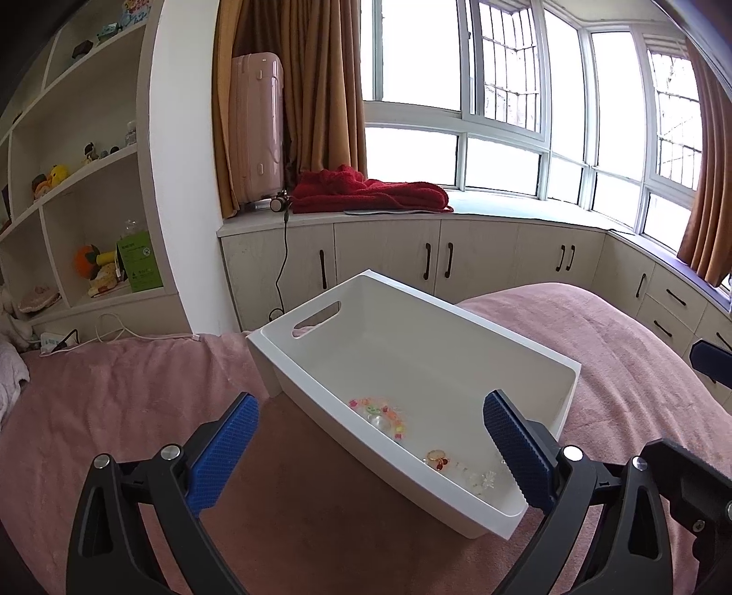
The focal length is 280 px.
Tell me the distance between the point at (433, 121) and the point at (423, 178). In centimetres, please.
33.2 centimeters.

camera to the point at (308, 148) longer than camera to the point at (423, 178)? (Y/N)
N.

How much is the distance from the point at (567, 252) to the point at (308, 148) (centimetres)?
123.4 centimeters.

